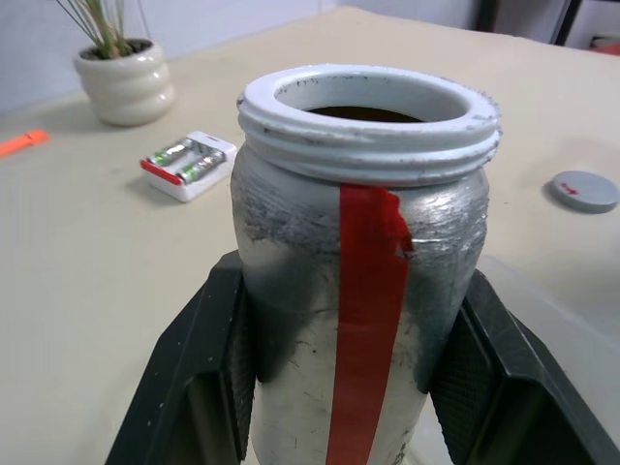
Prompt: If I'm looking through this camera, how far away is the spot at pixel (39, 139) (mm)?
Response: 454 mm

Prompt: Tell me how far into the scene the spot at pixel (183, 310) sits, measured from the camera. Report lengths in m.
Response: 0.068 m

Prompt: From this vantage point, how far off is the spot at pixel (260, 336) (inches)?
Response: 2.8 in

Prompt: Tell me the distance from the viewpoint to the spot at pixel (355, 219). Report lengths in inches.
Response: 2.1 in

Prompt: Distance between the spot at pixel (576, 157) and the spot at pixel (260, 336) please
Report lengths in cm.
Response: 40.7 cm

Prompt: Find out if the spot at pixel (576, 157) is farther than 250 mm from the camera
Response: Yes

